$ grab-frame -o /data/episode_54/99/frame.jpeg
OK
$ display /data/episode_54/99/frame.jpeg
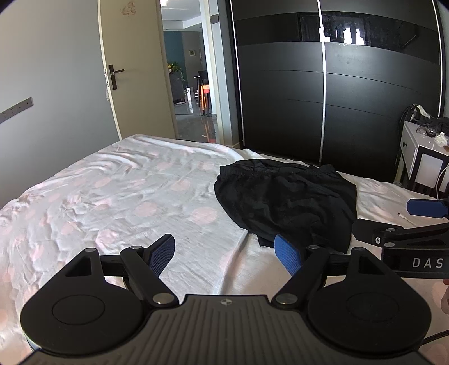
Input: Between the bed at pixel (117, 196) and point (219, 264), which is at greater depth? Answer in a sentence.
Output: It's the bed at pixel (117, 196).
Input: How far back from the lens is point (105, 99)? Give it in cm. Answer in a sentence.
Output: Its depth is about 164.3 centimeters.
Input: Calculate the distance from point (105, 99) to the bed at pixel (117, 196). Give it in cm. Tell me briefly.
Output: Somewhere around 153.7 centimeters.
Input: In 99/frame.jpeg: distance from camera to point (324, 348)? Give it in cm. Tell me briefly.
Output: About 3.7 centimeters.
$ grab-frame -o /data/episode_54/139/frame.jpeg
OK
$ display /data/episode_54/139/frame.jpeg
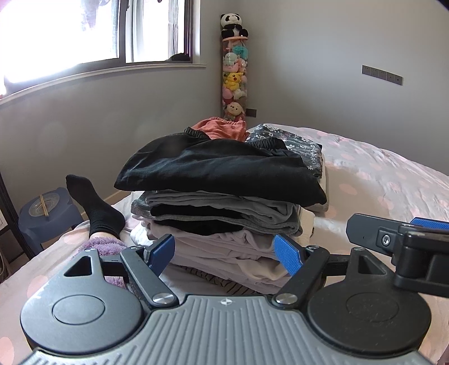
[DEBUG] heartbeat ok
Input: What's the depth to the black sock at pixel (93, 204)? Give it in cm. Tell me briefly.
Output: 34.7 centimeters from the camera.
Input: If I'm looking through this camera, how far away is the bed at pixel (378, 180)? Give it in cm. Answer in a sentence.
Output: It's 68.4 centimeters away.
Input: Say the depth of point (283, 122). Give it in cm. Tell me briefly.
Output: Depth: 202.2 centimeters.
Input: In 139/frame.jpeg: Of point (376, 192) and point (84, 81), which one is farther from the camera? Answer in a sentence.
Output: Point (84, 81) is the more distant one.
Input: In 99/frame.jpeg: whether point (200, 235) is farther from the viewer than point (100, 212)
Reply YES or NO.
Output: NO.
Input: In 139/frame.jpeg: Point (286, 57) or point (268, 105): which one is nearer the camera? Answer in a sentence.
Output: Point (286, 57) is nearer the lens.
